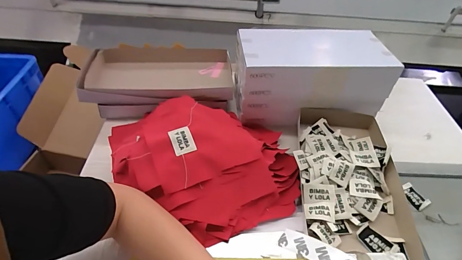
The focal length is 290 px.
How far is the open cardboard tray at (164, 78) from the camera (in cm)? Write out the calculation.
Edge pixels: (76, 85), (233, 77)
Real span ≈ 37.3 cm
Span in pixels = √((233 - 76)² + (85 - 77)²) = 157 px
Depth = focal length × real span / span in pixels = 290 × 37.3 / 157 = 68.9 cm
